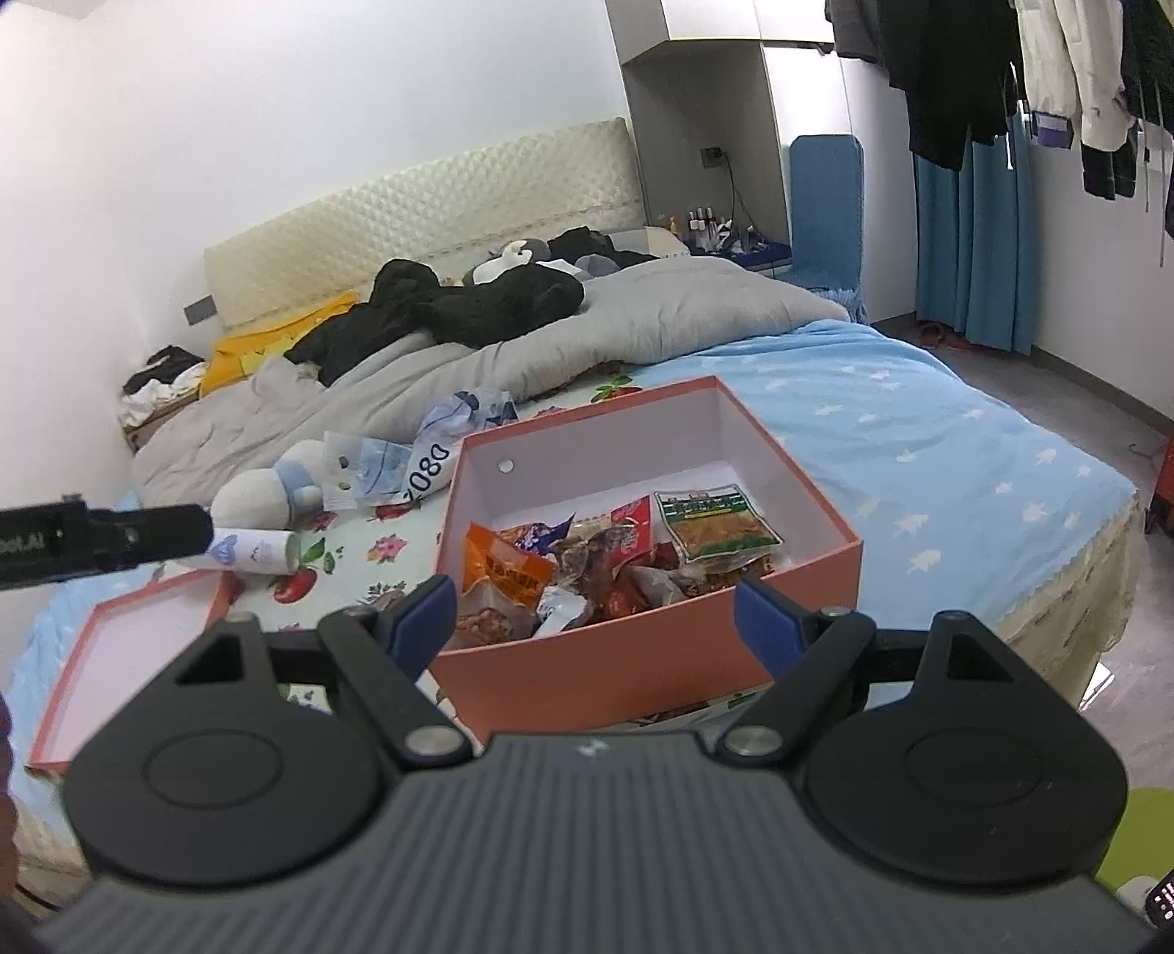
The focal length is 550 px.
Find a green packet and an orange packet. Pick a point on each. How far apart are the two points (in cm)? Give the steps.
Green packet: pixel (715, 521), depth ~ 54.4 cm
Orange packet: pixel (519, 574), depth ~ 45.3 cm
Offset across the image ~ 19.0 cm
Depth offset = 54.4 - 45.3 = 9.1 cm
Distance = sqrt(offset across the image**2 + depth offset**2) = sqrt(19.0**2 + 9.1**2) = 21.1 cm
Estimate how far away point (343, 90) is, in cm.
166.1
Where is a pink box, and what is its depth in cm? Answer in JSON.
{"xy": [687, 435], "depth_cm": 64.5}
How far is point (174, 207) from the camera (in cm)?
165.0
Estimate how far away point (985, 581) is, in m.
0.400
